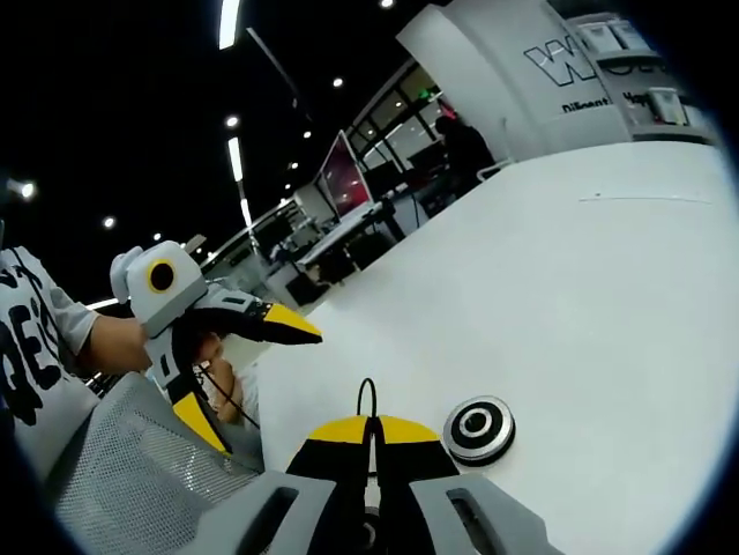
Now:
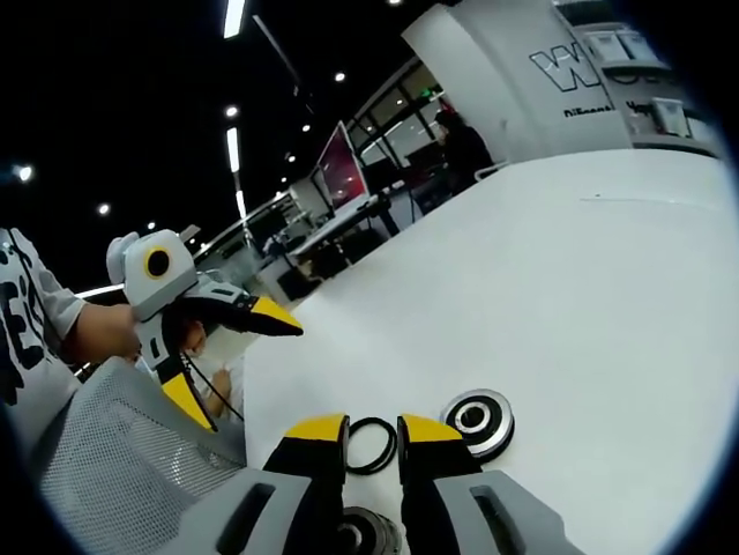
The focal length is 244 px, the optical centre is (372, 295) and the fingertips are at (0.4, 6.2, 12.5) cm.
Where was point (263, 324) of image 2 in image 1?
[279, 332]
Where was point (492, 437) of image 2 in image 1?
[492, 441]
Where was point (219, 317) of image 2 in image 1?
[233, 327]
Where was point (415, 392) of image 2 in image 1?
[423, 398]
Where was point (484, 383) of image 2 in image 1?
[486, 390]
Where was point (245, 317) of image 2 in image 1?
[259, 326]
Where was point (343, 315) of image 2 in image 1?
[353, 322]
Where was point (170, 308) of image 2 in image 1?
[180, 321]
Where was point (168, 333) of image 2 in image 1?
[178, 348]
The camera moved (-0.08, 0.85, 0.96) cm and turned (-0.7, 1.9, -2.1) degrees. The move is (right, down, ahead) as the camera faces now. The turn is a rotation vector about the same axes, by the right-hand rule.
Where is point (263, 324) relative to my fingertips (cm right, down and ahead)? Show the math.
Match in image 1: (279, 332)
Lens distortion: small
Corrected for the turn = (279, 332) rotated by (0.7, -1.9, 2.1) degrees = (269, 326)
Parallax in x = 269 − 263 = 6 px, too small to triangulate
Depth by eye ≈ 19.0 cm
Right of the camera ≈ -9.1 cm
Down from the camera ≈ 2.4 cm
Offset = (right, down, depth) − fingertips = (-9.1, 2.4, 19.0) − (0.4, 6.2, 12.5) = (-9.5, -3.8, 6.5) cm
Between the fingers? no
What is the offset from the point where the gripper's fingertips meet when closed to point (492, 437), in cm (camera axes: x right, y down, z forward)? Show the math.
Match in image 1: (492, 441)
Lens distortion: too large to triangulate
Depth by eye ≈ 9.4 cm
Right of the camera ≈ 5.8 cm
Down from the camera ≈ 6.9 cm
Offset = (right, down, depth) − fingertips = (5.8, 6.9, 9.4) − (0.4, 6.2, 12.5) = (5.4, 0.7, -3.1) cm
Between the fingers? no
